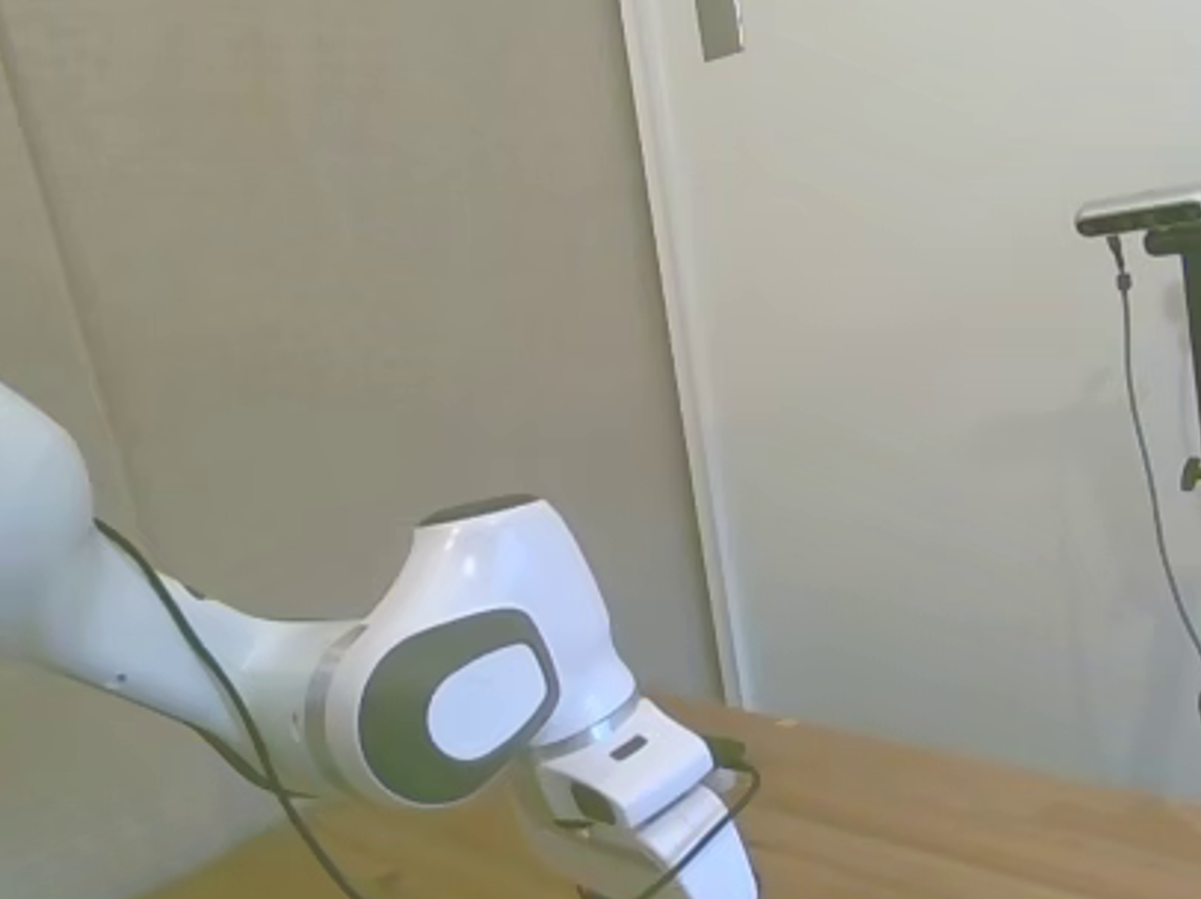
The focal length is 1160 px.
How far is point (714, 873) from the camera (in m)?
0.614
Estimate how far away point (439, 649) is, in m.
0.552
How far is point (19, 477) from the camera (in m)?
0.419
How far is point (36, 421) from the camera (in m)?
0.435
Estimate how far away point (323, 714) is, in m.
0.554
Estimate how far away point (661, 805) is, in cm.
60.6
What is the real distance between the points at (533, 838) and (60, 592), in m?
0.359
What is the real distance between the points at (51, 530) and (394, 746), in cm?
17.1
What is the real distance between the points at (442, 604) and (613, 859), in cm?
19.1
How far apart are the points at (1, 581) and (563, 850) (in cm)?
37.8
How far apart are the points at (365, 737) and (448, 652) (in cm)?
5.4
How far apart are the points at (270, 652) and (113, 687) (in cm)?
7.7
